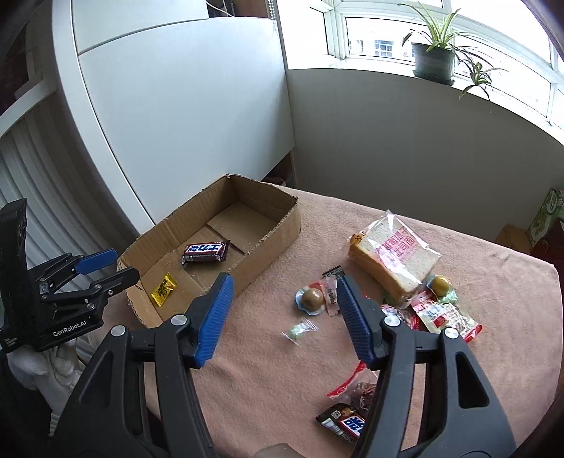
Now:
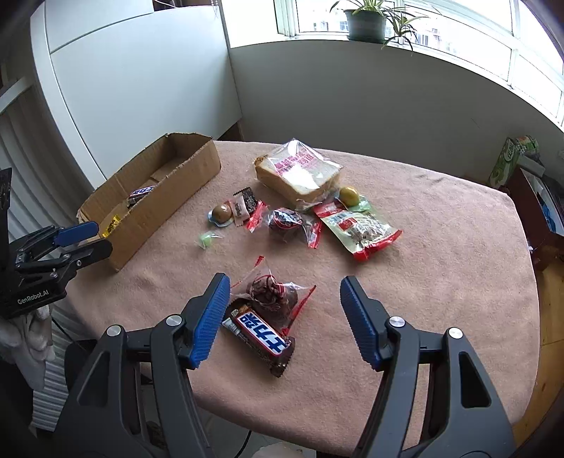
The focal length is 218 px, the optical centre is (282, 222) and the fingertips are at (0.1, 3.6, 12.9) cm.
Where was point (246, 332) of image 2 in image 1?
[351, 434]
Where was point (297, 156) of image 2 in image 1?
[397, 239]
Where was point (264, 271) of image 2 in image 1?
[366, 376]
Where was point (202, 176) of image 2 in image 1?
[283, 245]
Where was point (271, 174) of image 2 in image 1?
[370, 258]
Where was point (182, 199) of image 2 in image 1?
[258, 271]
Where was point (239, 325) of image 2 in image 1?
[343, 427]
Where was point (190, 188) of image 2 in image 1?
[269, 259]
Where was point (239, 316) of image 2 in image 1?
[343, 420]
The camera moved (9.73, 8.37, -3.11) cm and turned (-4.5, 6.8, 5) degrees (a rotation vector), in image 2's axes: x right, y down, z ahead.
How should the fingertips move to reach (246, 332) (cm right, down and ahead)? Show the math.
Same point in image 1: (351, 434)
Lens distortion: too large to triangulate
Depth by eye ≈ 17.5 cm
Right of the camera ≈ -3.2 cm
Down from the camera ≈ 9.9 cm
From the fingertips = (right, down, depth) - fingertips = (-3.2, 9.9, 17.5) - (0.1, 3.6, 12.9) = (-3.3, 6.3, 4.6) cm
Between the fingers? no
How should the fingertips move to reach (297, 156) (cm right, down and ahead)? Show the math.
Same point in image 1: (397, 239)
Lens distortion: too large to triangulate
Depth by eye ≈ 30.4 cm
Right of the camera ≈ 2.1 cm
Down from the camera ≈ -9.5 cm
From the fingertips = (right, down, depth) - fingertips = (2.1, -9.5, 30.4) - (0.1, 3.6, 12.9) = (2.0, -13.1, 17.5) cm
Between the fingers? no
